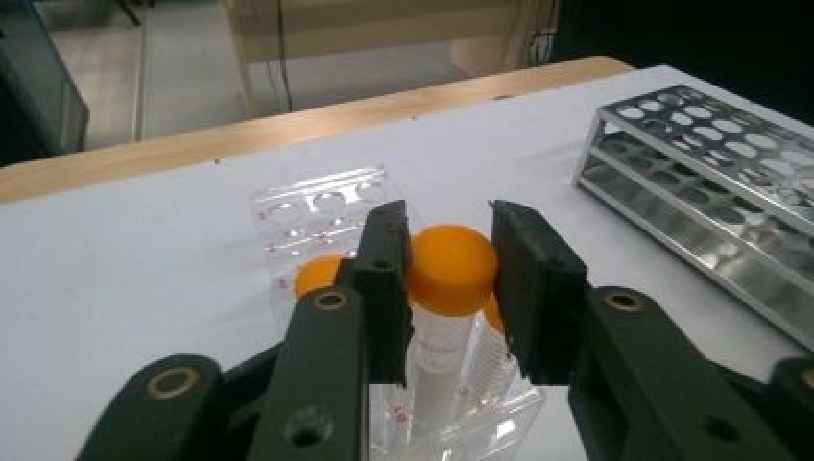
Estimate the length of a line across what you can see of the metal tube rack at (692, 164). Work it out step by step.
Actual size ≈ 12.0 cm
Edge pixels: (684, 258), (779, 125)
Size in the image = √((779 - 684)² + (258 - 125)²) = 163 px
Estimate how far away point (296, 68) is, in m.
2.17
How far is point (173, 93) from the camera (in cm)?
203.0
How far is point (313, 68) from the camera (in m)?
2.18
